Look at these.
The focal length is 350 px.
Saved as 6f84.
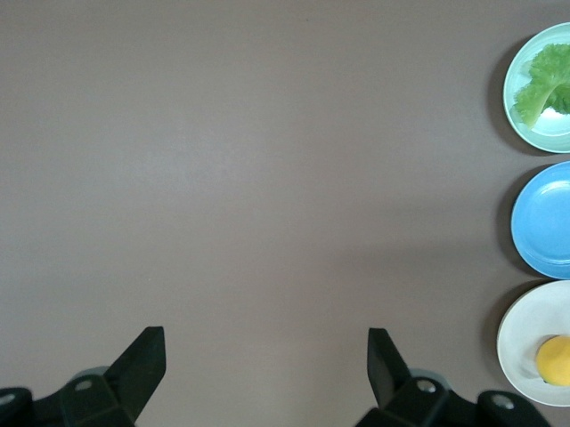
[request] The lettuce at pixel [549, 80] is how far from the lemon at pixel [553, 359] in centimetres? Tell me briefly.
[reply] It comes to 45.8 cm.
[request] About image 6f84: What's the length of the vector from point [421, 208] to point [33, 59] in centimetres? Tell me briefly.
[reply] Roughly 72.0 cm.
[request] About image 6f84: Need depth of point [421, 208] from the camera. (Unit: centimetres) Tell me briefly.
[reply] Close to 59.1 cm.
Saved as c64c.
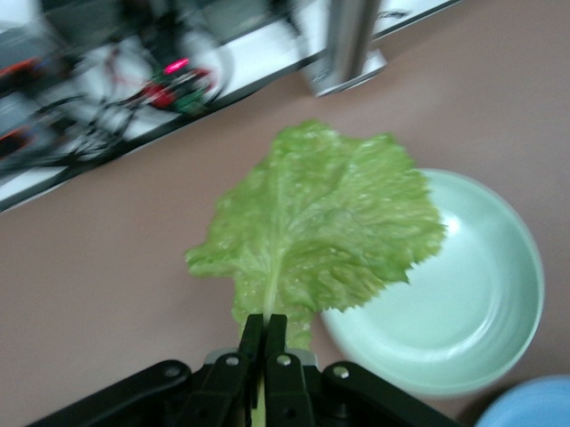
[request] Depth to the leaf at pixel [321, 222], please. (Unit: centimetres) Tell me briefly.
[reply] About 16.7 cm.
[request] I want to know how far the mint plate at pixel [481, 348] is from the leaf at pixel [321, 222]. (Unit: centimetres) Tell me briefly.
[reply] It's about 23.4 cm.
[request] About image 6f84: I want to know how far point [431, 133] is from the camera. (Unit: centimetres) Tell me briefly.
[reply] Around 57.7 cm.
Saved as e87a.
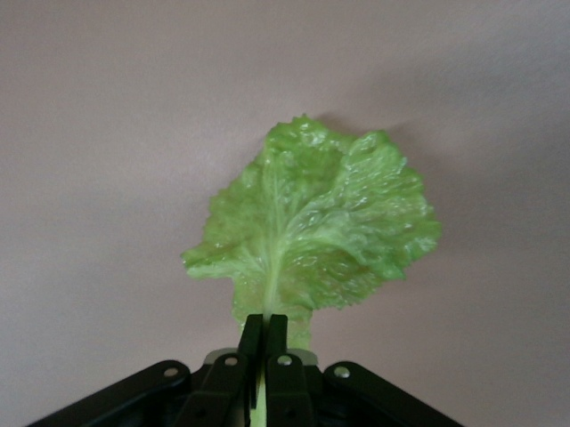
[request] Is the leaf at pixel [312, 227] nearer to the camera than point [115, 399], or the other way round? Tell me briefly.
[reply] It looks like point [115, 399] is nearer.
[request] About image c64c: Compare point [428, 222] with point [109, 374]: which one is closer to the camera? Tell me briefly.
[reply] Pretty sure it's point [428, 222].
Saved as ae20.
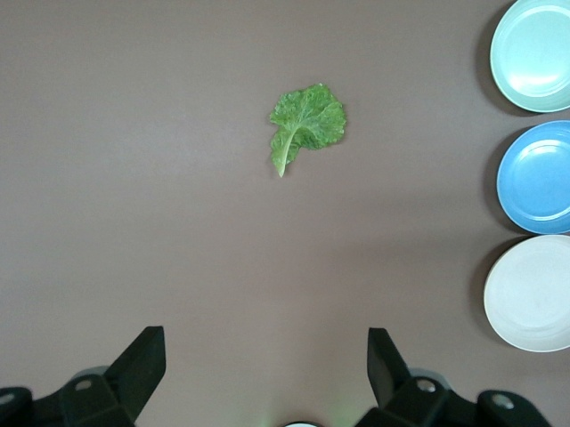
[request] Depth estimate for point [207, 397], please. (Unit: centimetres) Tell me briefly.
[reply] Its depth is about 70.5 cm.
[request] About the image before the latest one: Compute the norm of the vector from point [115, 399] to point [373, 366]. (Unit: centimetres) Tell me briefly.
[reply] About 22.2 cm apart.
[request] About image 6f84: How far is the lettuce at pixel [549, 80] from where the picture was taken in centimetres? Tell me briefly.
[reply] The lettuce at pixel [549, 80] sits about 54.5 cm away.
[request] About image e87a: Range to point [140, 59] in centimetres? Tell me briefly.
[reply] The depth is 24.2 cm.
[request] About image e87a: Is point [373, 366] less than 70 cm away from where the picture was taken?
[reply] Yes.
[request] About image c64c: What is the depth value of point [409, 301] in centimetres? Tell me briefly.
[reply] Somewhere near 31.7 cm.
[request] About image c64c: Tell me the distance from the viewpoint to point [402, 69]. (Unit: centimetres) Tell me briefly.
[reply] Estimated at 38.3 cm.
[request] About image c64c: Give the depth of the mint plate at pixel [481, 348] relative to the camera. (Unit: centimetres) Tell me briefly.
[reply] Somewhere near 30.1 cm.
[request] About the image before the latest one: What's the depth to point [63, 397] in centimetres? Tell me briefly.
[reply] 33.8 cm or so.
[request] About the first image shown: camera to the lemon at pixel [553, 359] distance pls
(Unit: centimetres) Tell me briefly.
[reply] The depth is 57.1 cm.
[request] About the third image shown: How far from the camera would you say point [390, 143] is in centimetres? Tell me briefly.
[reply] It's 17.9 cm away.
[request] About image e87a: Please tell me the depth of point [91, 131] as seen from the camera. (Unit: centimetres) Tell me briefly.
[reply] Close to 26.2 cm.
